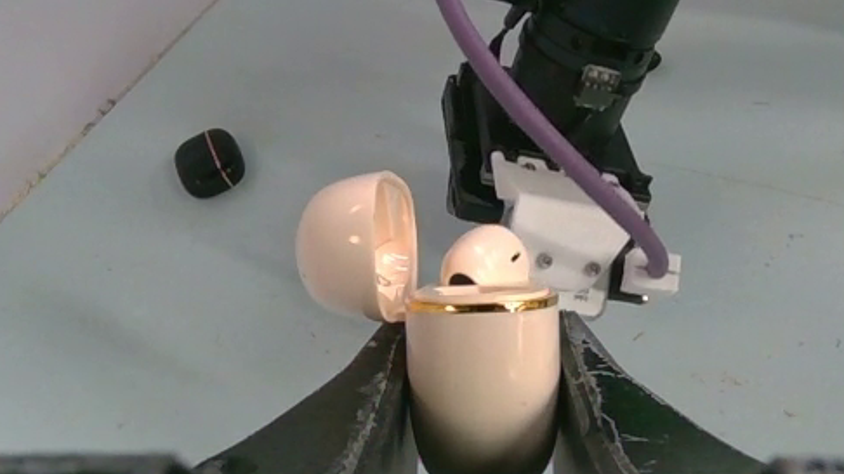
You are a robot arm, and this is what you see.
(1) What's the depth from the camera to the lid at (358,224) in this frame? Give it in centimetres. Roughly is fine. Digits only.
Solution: 10
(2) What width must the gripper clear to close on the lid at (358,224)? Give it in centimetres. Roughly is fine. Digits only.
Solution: 2
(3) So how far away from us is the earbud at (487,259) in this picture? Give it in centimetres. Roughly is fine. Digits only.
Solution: 13
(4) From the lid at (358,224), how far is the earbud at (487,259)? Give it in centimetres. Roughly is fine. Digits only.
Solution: 3
